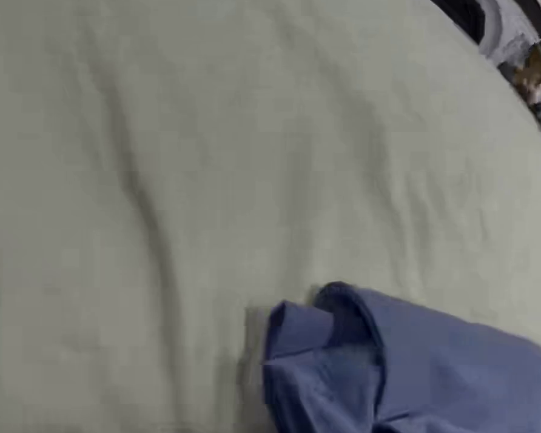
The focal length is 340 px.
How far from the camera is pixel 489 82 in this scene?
21.43 inches

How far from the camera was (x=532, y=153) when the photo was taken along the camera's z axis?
542 mm

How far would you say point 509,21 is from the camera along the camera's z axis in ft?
3.111

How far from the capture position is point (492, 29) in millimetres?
1011
